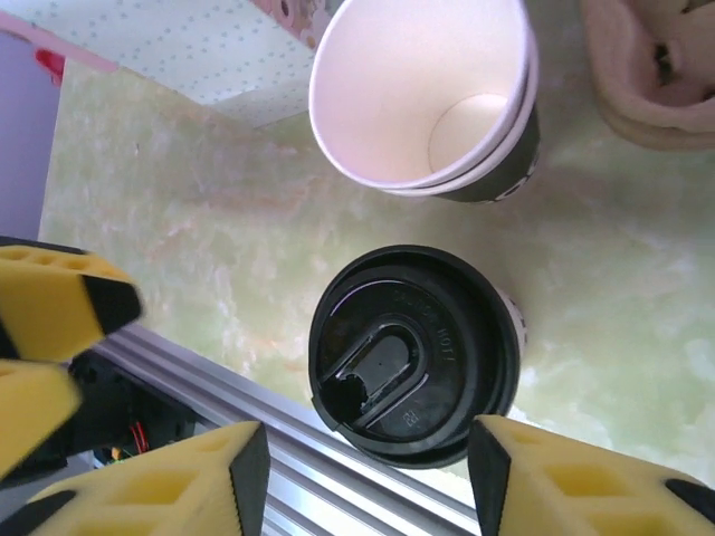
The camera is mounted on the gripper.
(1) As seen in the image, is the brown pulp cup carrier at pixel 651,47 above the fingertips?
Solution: Yes.
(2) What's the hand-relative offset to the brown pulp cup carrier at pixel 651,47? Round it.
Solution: 13 centimeters to the right, 8 centimeters up, 15 centimeters forward.
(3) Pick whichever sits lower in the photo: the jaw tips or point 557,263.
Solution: The jaw tips.
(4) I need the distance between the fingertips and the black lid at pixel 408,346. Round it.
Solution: About 7 centimeters.
